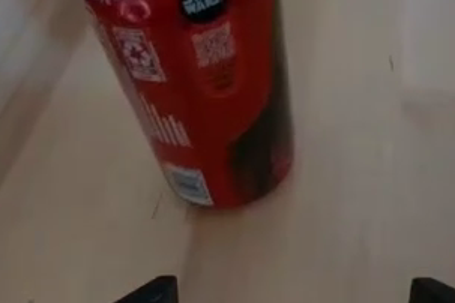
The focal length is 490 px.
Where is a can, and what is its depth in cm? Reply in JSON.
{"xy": [182, 2], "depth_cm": 13.9}
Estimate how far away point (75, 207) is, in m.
0.24
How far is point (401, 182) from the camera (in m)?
0.23
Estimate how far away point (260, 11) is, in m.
0.15
